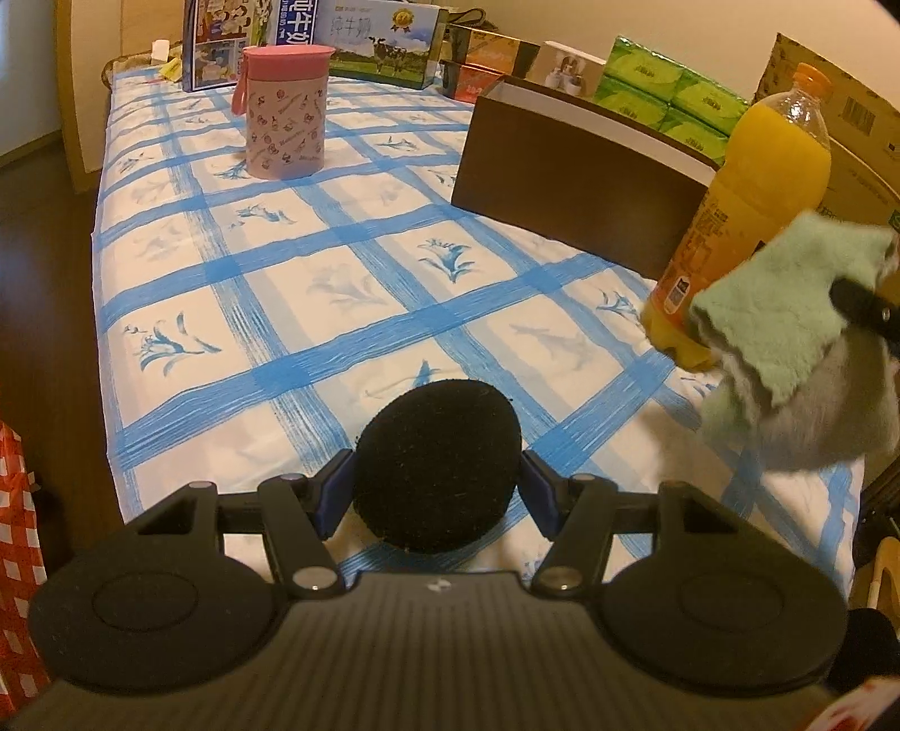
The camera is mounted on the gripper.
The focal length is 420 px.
I need the image direction: is the dark brown box at (x=563, y=168) up or down from the round black foam sponge in this shot? Format: JSON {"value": "up"}
The round black foam sponge won't move. To reach it, does the pink canister go up or down in the image? Format: JSON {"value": "down"}
Does sliding the pink canister across to the orange juice bottle bring it closer to the camera or take it farther from the camera? Format: JSON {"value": "closer"}
